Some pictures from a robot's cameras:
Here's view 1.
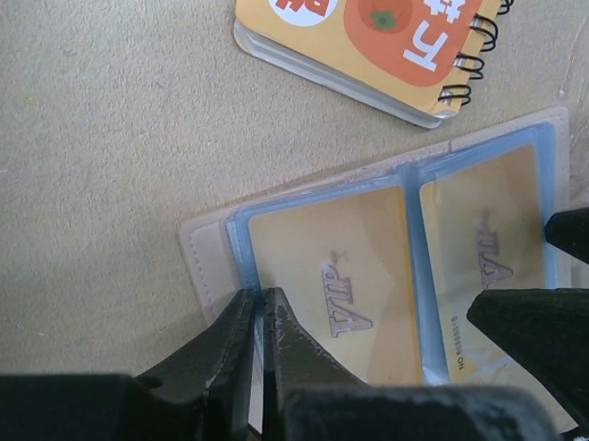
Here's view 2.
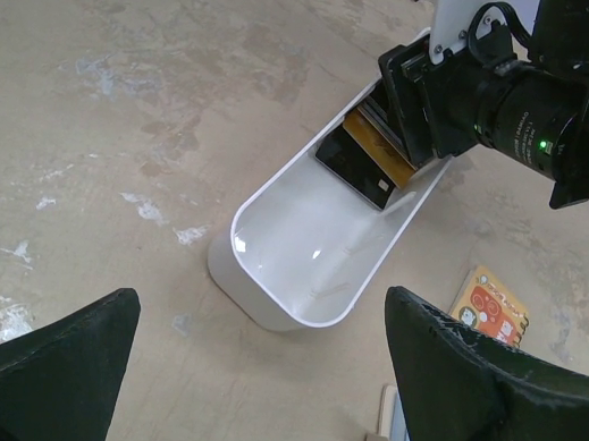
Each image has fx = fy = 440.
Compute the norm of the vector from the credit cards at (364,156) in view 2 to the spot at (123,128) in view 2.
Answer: 8.7 inches
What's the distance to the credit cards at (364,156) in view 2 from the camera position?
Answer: 17.0 inches
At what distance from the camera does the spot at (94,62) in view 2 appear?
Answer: 14.4 inches
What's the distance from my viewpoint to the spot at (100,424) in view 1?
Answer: 1.2 inches
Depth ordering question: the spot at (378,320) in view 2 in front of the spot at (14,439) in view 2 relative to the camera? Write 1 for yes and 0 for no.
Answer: 0
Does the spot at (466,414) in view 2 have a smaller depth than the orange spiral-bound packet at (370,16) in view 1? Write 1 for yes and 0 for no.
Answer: 1
